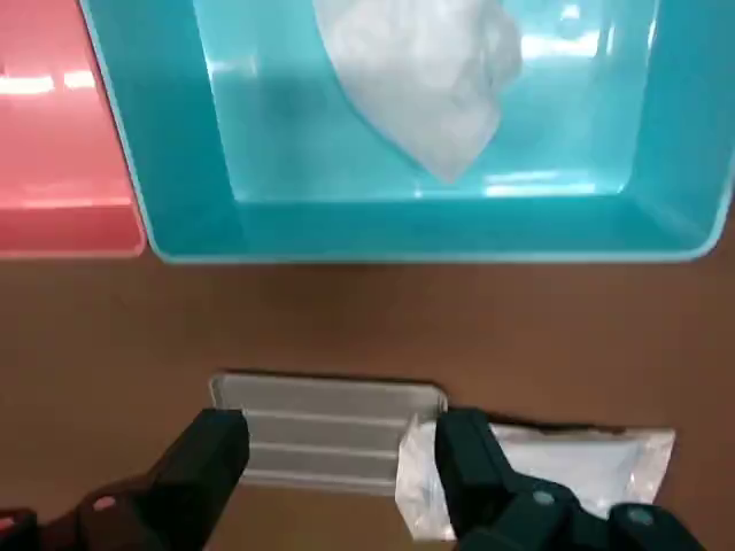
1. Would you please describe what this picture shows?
A black two-fingered gripper is over a brown surface with a grey ridged item and a clear-and-white packet, near a teal bin holding a crumpled whitish item and part of a pinkish-red bin.
2. How much farther into the scene does the point located at <574, 464> lie than the point located at <418, 68>?
4.1 in
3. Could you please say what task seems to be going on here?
The gripper seems to be sorting items into the coloured bins.
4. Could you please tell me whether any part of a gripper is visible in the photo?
Yes, two black fingers.
